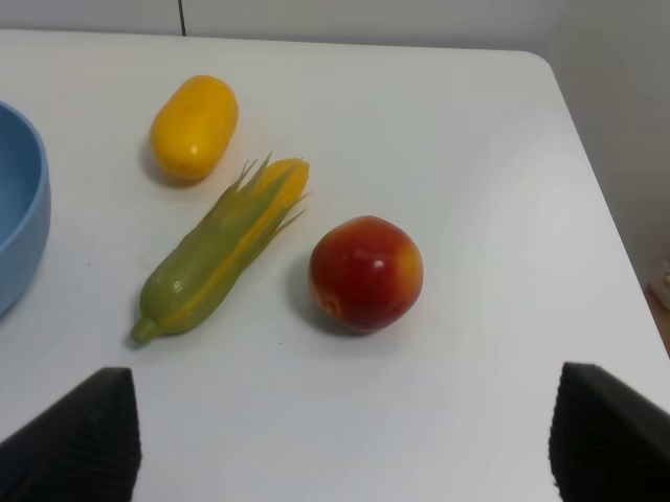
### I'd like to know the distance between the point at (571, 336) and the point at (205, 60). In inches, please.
Somewhere around 17.6 inches.

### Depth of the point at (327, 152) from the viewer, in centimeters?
The depth is 58.9 centimeters.

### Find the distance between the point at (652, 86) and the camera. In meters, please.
It's about 0.819 meters away.

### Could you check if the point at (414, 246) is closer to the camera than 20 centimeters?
No.

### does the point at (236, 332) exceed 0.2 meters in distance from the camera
Yes.

